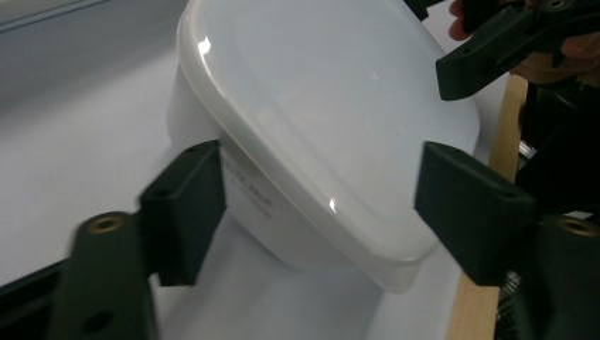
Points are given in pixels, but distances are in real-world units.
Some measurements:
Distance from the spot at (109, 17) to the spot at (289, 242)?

approx 16.2 cm

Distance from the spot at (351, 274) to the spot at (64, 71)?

approx 17.3 cm

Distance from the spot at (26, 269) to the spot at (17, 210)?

approx 2.4 cm

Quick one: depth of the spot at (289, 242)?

That's 13.2 cm.

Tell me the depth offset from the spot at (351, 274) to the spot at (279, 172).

-5.3 cm.

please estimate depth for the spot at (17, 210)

Depth: 11.6 cm.

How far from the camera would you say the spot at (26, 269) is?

Close to 10.8 cm.

